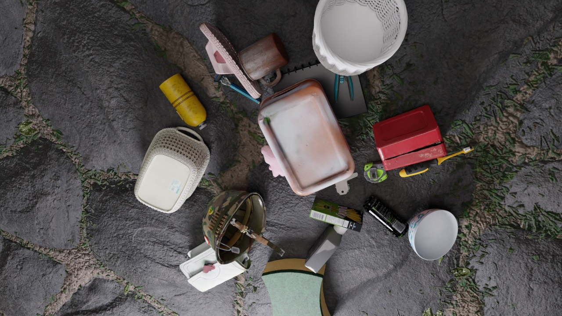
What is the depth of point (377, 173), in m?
1.099
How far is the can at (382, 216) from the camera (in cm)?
114.6
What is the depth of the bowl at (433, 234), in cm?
111.0
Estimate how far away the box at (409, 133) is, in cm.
101.9
